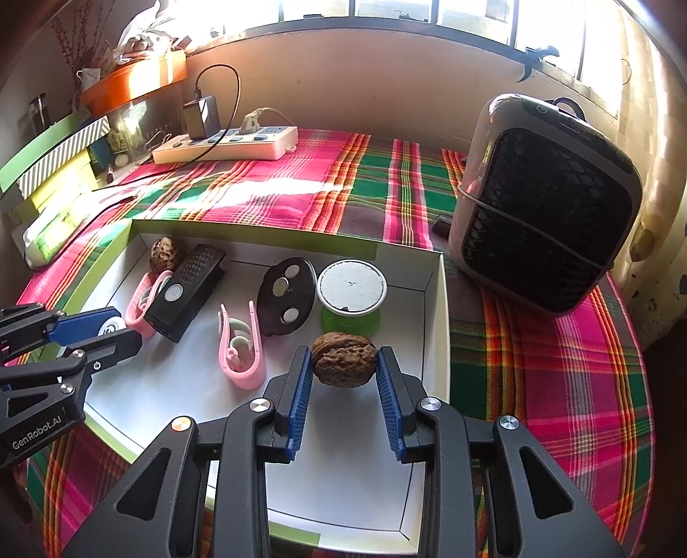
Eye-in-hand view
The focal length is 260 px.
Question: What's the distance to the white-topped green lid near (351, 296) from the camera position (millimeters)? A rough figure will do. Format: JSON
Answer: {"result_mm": 125}

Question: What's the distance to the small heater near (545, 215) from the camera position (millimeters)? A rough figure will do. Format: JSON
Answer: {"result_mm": 110}

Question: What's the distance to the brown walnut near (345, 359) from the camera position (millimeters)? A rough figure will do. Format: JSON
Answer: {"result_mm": 114}

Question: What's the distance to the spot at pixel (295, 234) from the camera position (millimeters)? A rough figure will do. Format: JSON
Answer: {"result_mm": 154}

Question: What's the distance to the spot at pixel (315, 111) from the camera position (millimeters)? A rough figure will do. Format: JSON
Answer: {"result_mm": 416}

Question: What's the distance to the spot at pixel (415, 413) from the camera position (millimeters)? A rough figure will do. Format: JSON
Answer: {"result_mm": 75}

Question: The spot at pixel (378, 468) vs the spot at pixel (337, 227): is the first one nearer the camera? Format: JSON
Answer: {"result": true}

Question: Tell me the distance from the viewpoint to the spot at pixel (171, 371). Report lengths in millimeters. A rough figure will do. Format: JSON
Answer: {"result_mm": 127}

